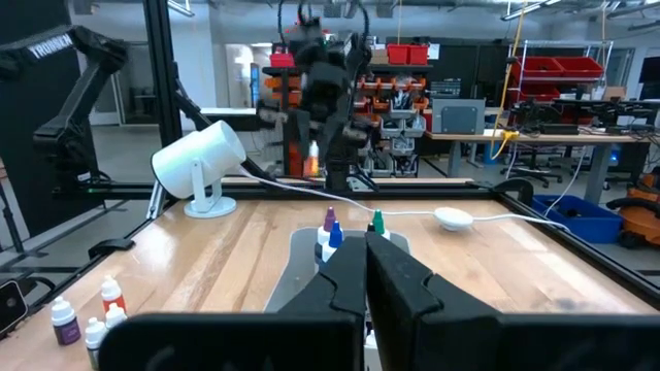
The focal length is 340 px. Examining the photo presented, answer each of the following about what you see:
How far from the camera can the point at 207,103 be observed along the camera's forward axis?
15.762 ft

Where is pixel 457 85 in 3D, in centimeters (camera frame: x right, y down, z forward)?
(128.9, -104.9, 341.4)

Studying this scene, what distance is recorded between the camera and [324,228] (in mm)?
362

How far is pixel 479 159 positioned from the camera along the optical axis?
3.700m

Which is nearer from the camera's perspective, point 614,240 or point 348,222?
point 348,222

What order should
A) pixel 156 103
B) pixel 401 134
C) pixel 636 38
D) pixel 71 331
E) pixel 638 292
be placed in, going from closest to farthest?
pixel 71 331, pixel 638 292, pixel 156 103, pixel 401 134, pixel 636 38

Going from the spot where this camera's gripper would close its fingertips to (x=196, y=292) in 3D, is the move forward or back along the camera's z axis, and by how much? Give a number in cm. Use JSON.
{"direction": "forward", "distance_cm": 31.1}

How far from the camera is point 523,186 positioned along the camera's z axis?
75.4cm

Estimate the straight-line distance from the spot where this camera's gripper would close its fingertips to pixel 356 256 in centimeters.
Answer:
2.5

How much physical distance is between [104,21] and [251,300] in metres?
5.279

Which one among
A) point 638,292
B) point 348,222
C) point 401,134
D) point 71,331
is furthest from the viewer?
point 401,134

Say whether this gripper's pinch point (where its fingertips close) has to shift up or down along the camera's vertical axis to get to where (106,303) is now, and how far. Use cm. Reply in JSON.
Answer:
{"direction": "down", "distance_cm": 10.9}

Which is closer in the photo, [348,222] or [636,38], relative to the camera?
[348,222]

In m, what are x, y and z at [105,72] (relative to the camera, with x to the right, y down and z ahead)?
(-0.500, -0.254, 0.735)

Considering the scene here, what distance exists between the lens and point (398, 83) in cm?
213.5

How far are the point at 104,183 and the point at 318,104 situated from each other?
58.0cm

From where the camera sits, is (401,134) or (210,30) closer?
(401,134)

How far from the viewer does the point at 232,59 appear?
4.712 meters

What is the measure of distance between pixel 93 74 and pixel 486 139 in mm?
2099

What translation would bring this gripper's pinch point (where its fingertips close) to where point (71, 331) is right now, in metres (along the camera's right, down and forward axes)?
(-0.271, 0.126, 0.223)

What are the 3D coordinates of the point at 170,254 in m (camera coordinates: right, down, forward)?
(-0.247, 0.102, 0.512)

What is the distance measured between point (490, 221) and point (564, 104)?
3534 millimetres

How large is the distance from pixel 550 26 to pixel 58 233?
5.840m

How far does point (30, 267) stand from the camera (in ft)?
6.436

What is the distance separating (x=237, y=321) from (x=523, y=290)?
485mm

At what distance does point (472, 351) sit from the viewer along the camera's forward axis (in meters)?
0.039

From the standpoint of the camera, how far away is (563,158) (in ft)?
12.167
